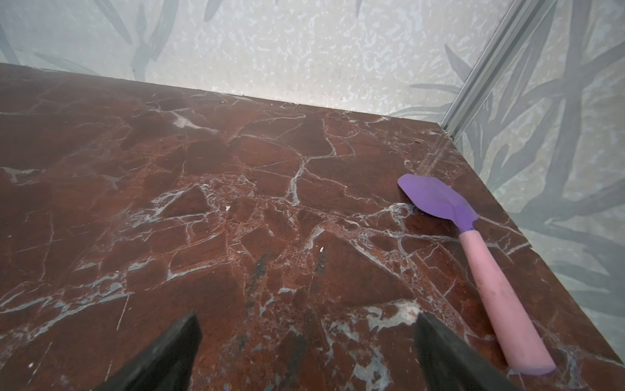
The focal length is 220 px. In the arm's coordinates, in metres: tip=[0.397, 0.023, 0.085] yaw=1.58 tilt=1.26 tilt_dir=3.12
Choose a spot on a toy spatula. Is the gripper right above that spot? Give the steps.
Toy spatula: pixel (433, 196)
Going straight down, the gripper lands at: (289, 364)
Offset right in the image ≈ 0.161 m
Offset up in the image ≈ 0.152 m
Image right, in the arm's axes = (cos(yaw), sin(yaw)) = (cos(1.58), sin(1.58)) = (-0.009, 1.000)
Image up, in the arm's axes = (-sin(yaw), cos(yaw)) = (-1.000, -0.009)
Move = offset right * image right + offset up * image up = 0.161 * (-0.009, 1.000) + 0.152 * (-1.000, -0.009) = (-0.153, 0.160) m
Goal = tip + move = (0.397, 0.023) + (-0.153, 0.160) = (0.244, 0.183) m
Distance to move = sqrt((-0.153)^2 + 0.160^2) = 0.221 m
Lined up (within 0.02 m)? 0.221 >= 0.02, so no
